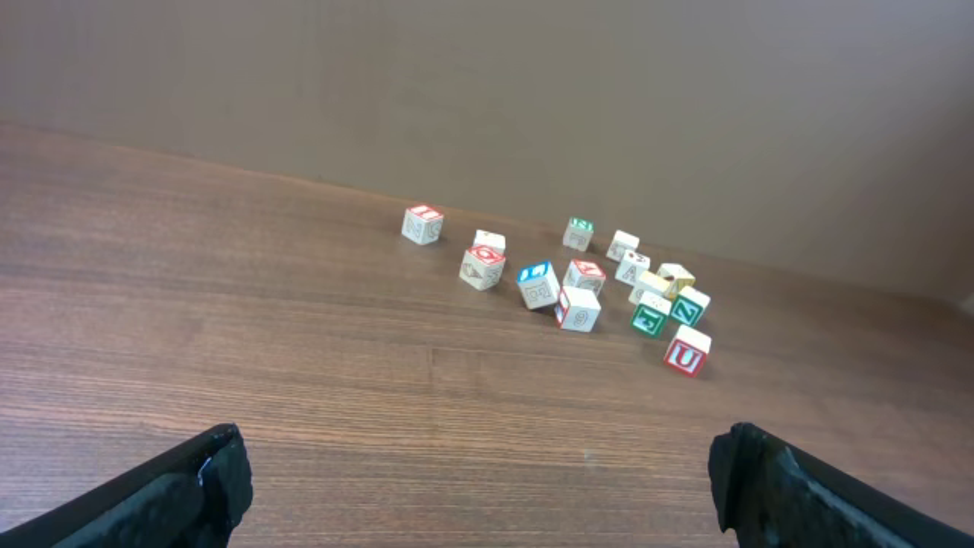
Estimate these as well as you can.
Prompt: In what sideways direction, relative to this photo, does the pale wooden letter cube at x=576, y=309 have to be moved to line up with the gripper?
Response: left

Prompt: Which direction must the red-faced cube at x=688, y=350 be moved, horizontally, to be centred in the photograph?
Response: left

Prompt: Is the red-faced cube at x=688, y=350 located up or down from the ringed cube at x=481, y=267, as seen in the picture?
Response: down

Prompt: Pretend the robot grabs the red-faced cube at x=688, y=350 and brings it to the ringed cube at x=481, y=267. Does the gripper carry it left or right in the frame?
Response: left

